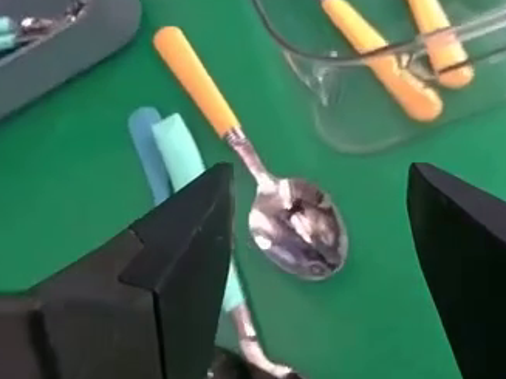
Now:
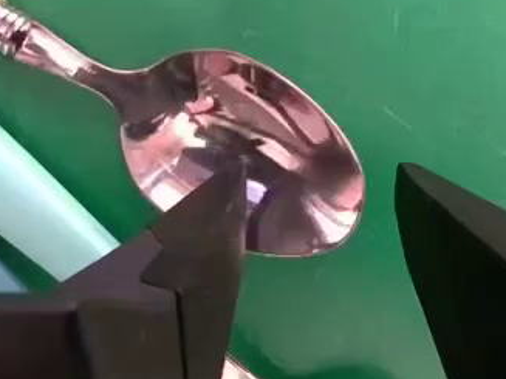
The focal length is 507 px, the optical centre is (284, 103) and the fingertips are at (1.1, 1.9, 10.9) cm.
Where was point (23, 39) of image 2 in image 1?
[240, 145]
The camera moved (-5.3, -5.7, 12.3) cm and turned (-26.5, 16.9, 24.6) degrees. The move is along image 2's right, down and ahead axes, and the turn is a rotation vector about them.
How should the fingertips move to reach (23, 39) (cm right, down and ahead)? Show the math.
Match in image 1: (240, 145)
Lens distortion: small
Without the rotation = (240, 145) rotated by (26.5, -16.9, -24.6) degrees = (45, -46)
Disparity in y = -46 - 39 = -85 px
Pixels from centre = -46 - 103 = -149 px
Depth = (focal length · move down - pixels from centre · move ahead) / disparity = (507 · (-5.7) - (-149) · 12.3) / (-85) = (-2889.9 - (-1832.7)) / (-85) = -1057.2 / (-85) = 12.4 cm
Right of the camera = (x - centre x) · depth / focal length = (23 - 284) · 12.4 / 507 = -6.4 cm
Down from the camera = (y - centre y) · depth / focal length = (39 - 103) · 12.4 / 507 = -1.6 cm
Offset = (right, down, depth) - fingertips = (-6.4, -1.6, 12.4) - (1.1, 1.9, 10.9) = (-7.5, -3.5, 1.5) cm
Between the fingers? no
